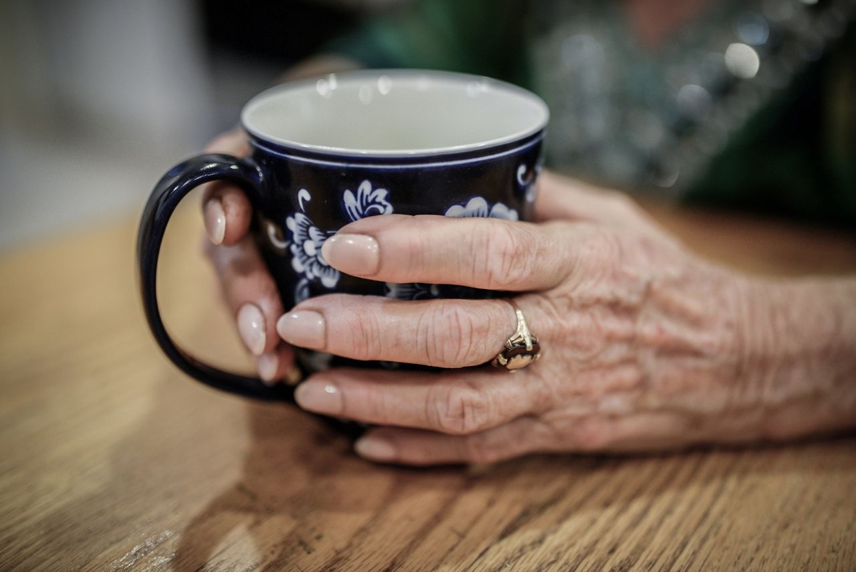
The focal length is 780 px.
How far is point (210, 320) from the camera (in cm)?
33.7
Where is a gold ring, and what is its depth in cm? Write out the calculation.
Pixel: (518, 346)
Endpoints: (513, 370), (519, 308)
Span in pixels = sqrt((519 - 513)^2 + (370 - 308)^2) = 62 px
Physical span: about 1.9 cm
Distance from the camera = focal length * physical span / span in pixels = 780 * 1.9 / 62 = 23.9 cm
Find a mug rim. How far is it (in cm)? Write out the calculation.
Pixel: (397, 153)
Endpoints: (241, 120), (549, 115)
Span in pixels = sqrt((549 - 241)^2 + (120 - 115)^2) = 308 px
Physical span: about 8.6 cm
Distance from the camera = focal length * physical span / span in pixels = 780 * 8.6 / 308 = 21.8 cm
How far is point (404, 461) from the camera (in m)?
0.25
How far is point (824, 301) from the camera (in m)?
0.29
